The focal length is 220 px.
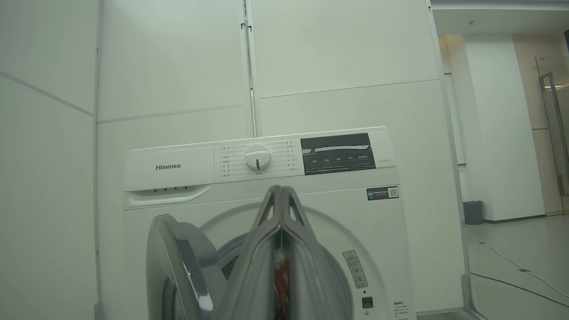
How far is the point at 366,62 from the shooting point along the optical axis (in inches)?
42.45

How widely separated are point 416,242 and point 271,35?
1272mm

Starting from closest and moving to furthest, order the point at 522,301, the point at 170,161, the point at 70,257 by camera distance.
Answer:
1. the point at 170,161
2. the point at 70,257
3. the point at 522,301

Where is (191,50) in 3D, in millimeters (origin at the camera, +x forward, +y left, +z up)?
(1174, 514, 668)

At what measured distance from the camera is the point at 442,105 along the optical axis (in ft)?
3.419

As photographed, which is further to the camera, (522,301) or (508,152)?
(508,152)

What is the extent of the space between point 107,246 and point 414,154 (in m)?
1.577

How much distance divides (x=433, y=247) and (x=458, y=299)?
288mm

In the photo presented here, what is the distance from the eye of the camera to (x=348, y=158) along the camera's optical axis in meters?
0.452

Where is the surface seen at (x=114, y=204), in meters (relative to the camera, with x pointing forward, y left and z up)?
(1.072, 0.861, -0.166)

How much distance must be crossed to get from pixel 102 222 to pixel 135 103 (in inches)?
25.46

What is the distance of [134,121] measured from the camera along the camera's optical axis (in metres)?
1.135

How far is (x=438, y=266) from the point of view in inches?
40.16

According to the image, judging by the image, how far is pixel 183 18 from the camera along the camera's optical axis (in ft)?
3.877

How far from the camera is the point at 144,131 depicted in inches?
44.32

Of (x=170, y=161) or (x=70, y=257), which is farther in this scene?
(x=70, y=257)

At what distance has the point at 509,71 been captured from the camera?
8.296ft
